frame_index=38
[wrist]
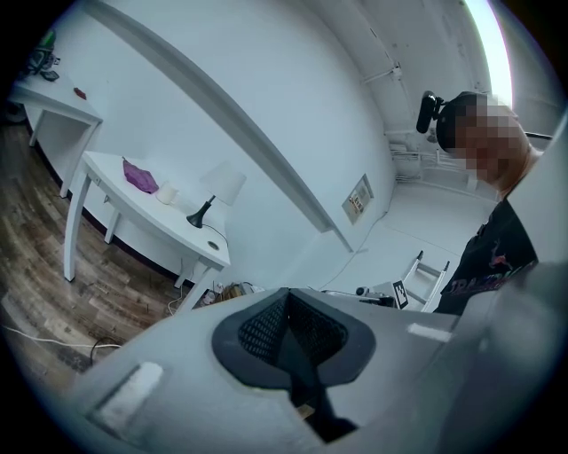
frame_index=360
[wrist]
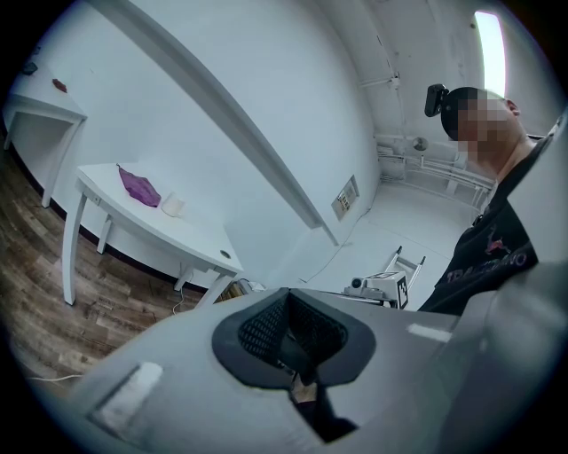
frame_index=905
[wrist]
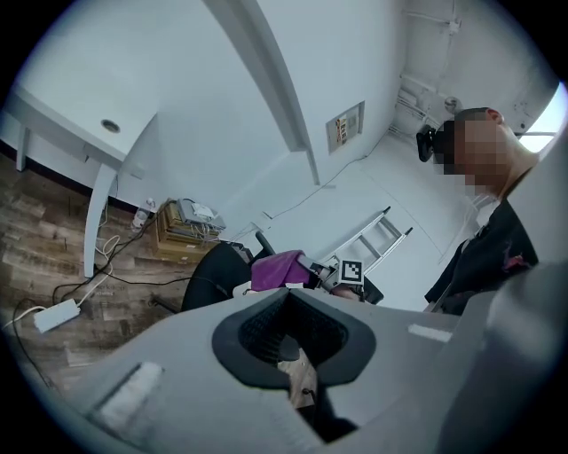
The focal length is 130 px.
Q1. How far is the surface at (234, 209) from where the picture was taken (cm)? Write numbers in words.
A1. one hundred thirty-two centimetres

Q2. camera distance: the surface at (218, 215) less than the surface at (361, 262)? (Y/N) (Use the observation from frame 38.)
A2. Y

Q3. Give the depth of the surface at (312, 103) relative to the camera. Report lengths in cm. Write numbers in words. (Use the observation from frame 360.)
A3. ninety-one centimetres

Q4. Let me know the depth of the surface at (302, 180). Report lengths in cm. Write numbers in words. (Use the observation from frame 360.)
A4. one hundred fifteen centimetres

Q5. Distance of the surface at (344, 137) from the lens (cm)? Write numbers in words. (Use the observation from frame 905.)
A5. one hundred twenty-four centimetres

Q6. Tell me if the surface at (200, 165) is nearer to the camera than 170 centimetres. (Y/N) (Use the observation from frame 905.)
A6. Y

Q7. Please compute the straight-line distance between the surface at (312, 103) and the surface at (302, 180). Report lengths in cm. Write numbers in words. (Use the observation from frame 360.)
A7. seventy centimetres

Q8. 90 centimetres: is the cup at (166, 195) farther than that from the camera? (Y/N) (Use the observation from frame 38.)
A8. N

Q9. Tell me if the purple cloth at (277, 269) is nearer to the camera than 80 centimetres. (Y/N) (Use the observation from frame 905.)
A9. Y

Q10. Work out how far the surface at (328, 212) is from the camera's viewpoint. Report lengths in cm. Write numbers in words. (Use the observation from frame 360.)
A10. one hundred fifty-four centimetres

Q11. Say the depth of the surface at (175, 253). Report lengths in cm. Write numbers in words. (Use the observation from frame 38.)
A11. ninety centimetres

